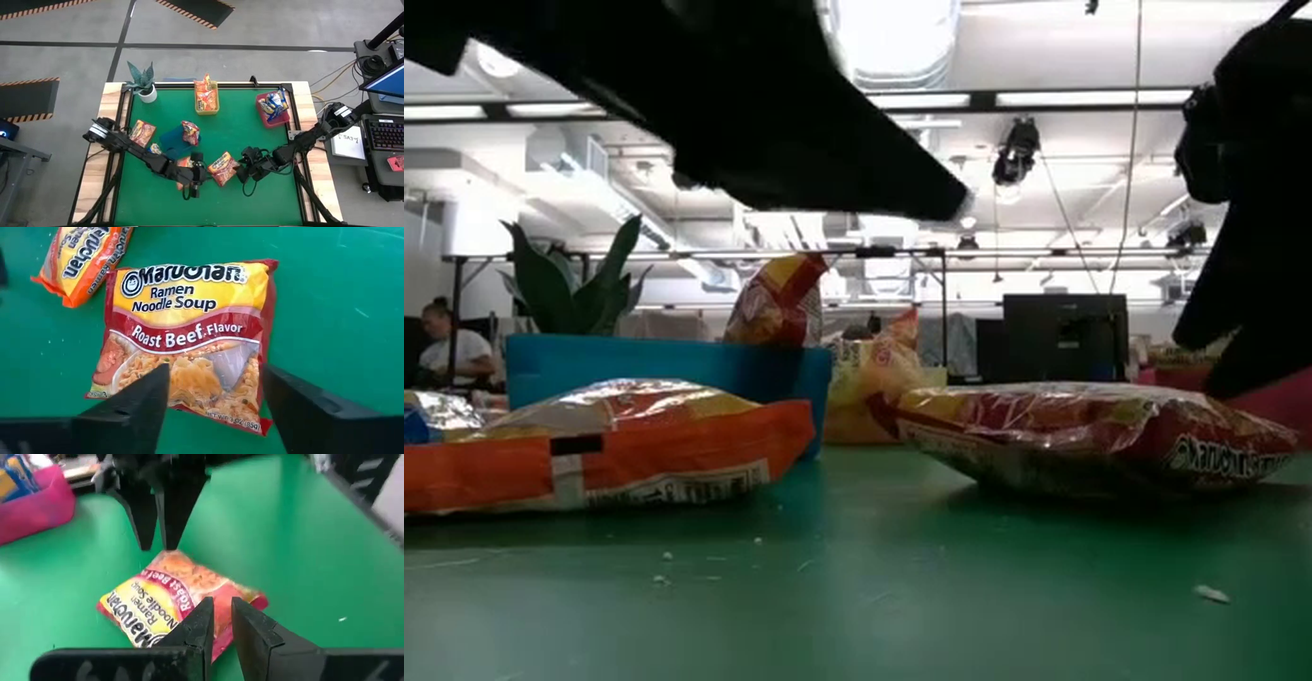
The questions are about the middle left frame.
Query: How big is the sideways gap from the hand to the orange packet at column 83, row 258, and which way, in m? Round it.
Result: 0.13 m to the left
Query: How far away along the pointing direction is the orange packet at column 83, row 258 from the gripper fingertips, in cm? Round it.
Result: ~13 cm
